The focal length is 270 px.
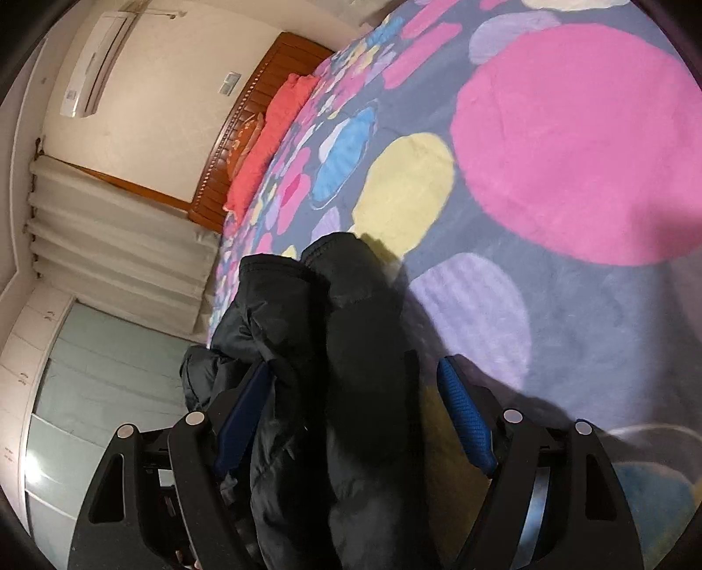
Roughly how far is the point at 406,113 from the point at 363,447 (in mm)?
234

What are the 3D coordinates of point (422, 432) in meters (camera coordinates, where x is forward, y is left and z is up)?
(0.106, -0.030, -0.060)

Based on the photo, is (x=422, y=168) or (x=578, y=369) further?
(x=422, y=168)

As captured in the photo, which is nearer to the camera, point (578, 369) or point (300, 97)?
point (578, 369)

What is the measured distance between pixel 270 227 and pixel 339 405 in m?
0.474

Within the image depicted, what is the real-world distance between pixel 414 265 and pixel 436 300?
2.7 cm

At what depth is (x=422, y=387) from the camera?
0.377 ft

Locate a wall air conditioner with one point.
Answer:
(97, 66)

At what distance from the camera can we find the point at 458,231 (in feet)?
0.389

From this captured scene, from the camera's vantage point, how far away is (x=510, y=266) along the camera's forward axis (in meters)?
0.092

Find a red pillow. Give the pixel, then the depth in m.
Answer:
[268,145], 1.091 m

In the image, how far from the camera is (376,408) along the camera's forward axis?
0.102 m

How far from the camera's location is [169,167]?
1.396 meters

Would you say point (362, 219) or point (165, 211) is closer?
point (362, 219)

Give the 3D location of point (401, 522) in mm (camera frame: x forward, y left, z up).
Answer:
(69, -16, -80)

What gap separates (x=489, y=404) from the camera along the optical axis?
7.6 centimetres

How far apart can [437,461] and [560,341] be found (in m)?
0.069

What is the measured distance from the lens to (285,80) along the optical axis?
3.898 feet

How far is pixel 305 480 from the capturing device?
0.334 ft
